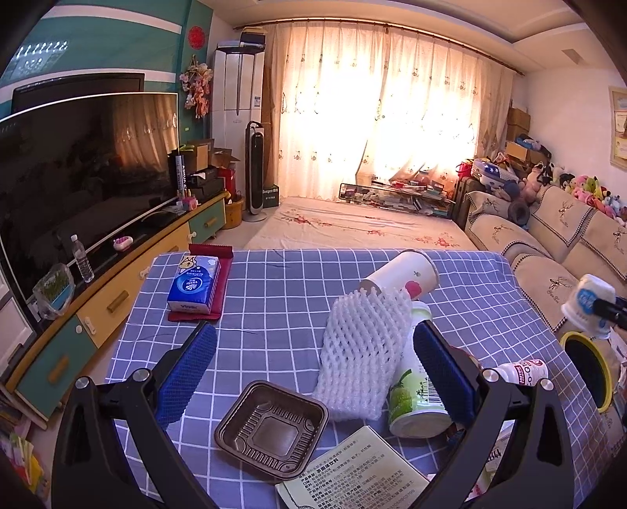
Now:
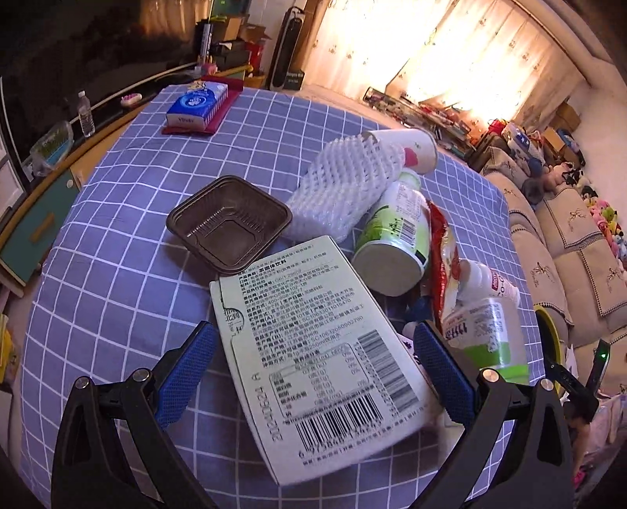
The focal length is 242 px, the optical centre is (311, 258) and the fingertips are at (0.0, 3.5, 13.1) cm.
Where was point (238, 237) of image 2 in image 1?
[282, 429]
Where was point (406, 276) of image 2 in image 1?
[440, 425]
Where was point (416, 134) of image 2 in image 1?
[412, 260]
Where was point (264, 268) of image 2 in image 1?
[320, 468]
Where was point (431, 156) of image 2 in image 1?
[431, 277]
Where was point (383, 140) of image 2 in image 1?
[386, 286]
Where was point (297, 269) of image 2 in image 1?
[350, 465]
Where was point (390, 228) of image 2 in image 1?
[418, 396]
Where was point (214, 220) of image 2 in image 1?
[254, 419]
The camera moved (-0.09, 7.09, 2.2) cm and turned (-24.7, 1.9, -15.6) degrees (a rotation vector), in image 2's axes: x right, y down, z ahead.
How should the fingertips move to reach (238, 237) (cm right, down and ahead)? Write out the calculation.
Match in image 1: (282, 429)
Lens distortion: too large to triangulate
Depth by eye: about 16.7 cm
Right of the camera: about -5.2 cm
Down from the camera: about -1.5 cm
From the fingertips = (right, down, depth) - fingertips = (-5.2, -1.5, 16.7) - (0.0, 3.5, 13.1) = (-5.2, -5.0, 3.6) cm
Between the fingers? no
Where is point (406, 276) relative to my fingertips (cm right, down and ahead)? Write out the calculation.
Match in image 1: (440, 425)
Lens distortion: too large to triangulate
Depth by eye: about 16.2 cm
Right of the camera: about 6.7 cm
Down from the camera: about 1.3 cm
From the fingertips = (right, down, depth) - fingertips = (6.7, 1.3, 16.2) - (0.0, 3.5, 13.1) = (6.7, -2.2, 3.1) cm
Between the fingers? no
